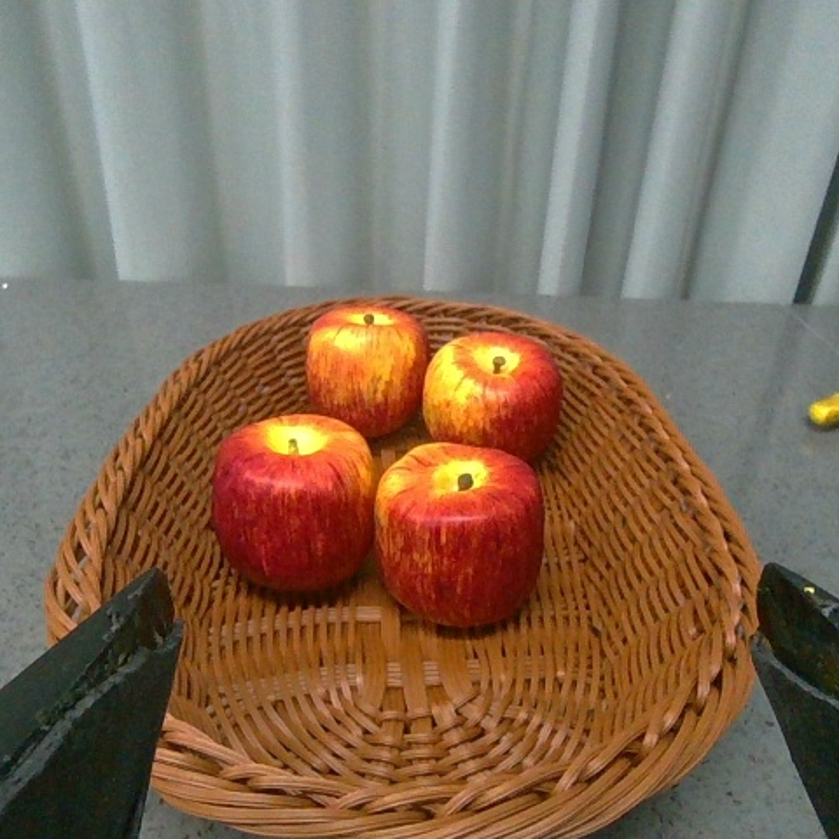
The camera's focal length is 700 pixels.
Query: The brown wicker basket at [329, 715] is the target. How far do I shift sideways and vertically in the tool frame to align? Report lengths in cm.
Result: left 3.0; down 13.8
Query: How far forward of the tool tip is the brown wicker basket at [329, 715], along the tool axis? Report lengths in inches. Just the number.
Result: 3.2
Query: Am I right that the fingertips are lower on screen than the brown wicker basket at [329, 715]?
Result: no
